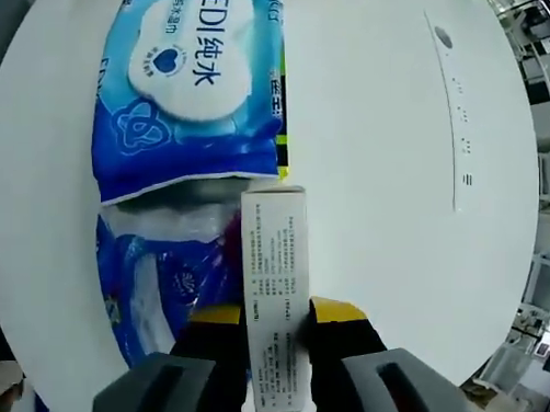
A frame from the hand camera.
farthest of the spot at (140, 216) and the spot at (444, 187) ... the spot at (444, 187)
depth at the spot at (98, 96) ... 3.6 inches
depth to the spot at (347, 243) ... 6.9 inches
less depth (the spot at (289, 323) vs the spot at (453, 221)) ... the spot at (289, 323)
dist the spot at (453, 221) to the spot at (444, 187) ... 1.7 inches
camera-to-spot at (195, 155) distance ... 4.2 inches
